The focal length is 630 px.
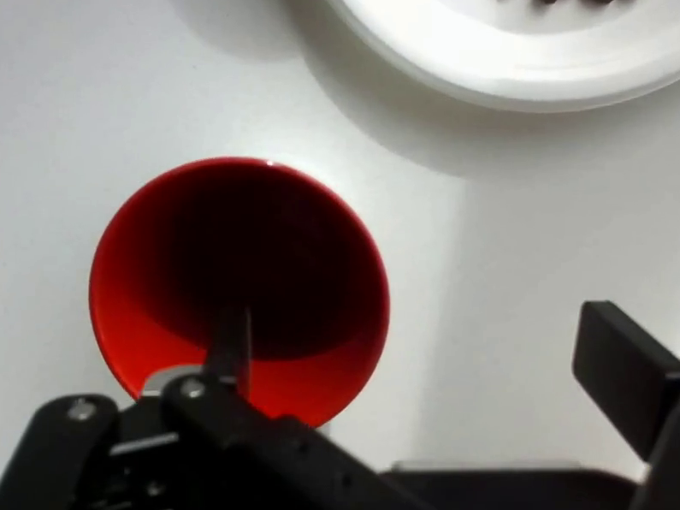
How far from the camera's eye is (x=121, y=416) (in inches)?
4.46

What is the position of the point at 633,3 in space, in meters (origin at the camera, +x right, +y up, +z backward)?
(0.116, 0.100, -0.257)

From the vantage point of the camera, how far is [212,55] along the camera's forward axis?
26.3 cm

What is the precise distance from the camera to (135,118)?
26.9 cm

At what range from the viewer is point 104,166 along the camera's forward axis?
27.4 cm

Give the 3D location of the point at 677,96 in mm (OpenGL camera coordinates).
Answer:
(140, 66, -271)

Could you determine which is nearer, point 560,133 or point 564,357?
point 560,133

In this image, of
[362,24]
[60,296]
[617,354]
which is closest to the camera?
[617,354]

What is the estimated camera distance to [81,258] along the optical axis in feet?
0.936

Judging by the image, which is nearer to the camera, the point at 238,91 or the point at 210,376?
the point at 210,376

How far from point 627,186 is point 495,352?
0.093m

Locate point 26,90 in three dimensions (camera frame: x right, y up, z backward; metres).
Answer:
(-0.137, 0.072, -0.265)

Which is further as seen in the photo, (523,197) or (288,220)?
(523,197)

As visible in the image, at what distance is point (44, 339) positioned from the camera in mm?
295

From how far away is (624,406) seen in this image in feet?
0.471

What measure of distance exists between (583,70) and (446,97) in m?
0.053

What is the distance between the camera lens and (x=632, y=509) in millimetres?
80

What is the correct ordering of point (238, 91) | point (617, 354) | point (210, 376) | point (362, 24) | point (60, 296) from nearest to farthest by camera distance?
point (210, 376), point (617, 354), point (362, 24), point (238, 91), point (60, 296)

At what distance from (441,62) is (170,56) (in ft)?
0.371

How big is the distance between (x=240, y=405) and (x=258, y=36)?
0.629ft

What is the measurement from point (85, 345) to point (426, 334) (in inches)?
6.41

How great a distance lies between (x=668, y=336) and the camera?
0.299 metres

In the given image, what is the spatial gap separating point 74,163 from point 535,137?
202mm
